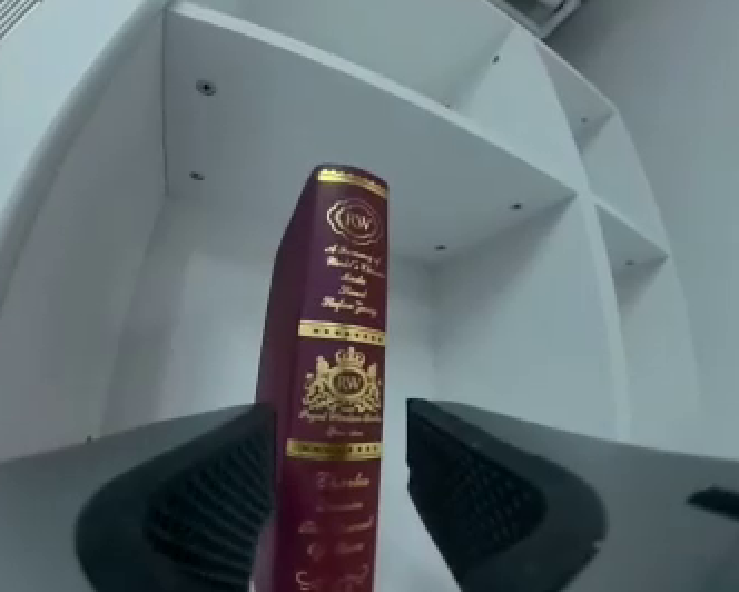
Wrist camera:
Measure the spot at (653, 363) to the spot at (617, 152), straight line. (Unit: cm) Approximately 37.5 cm
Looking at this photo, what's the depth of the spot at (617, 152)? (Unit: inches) Approximately 20.1 in
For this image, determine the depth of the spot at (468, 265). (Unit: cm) Approximately 43.8 cm
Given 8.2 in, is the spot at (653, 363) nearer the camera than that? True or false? False
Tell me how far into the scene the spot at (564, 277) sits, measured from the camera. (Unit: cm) Approximately 31.1 cm
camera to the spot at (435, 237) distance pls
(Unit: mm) Approximately 410 mm
